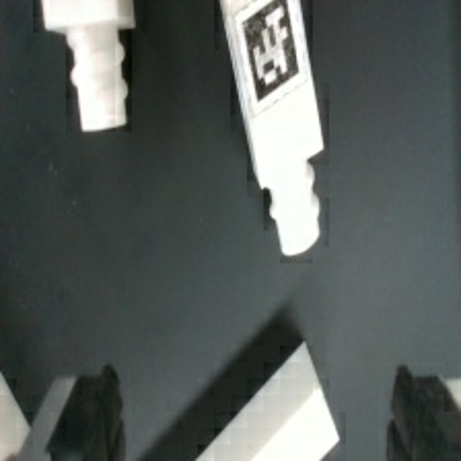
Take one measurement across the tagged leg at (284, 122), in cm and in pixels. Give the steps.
Physical span ≈ 3.1 cm
Edge pixels: (246, 129), (317, 118)
Apparent span = √((317 - 246)² + (129 - 118)²) = 72 px
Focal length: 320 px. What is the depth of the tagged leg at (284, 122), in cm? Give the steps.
Depth = focal length × physical span / apparent span = 320 × 3.1 / 72 = 13.8 cm
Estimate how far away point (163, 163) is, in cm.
17.3
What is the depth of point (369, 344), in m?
0.196
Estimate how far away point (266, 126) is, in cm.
14.3
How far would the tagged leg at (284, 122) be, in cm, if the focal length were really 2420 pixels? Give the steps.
Depth = focal length × physical span / apparent span = 2420 × 3.1 / 72 = 104.2 cm
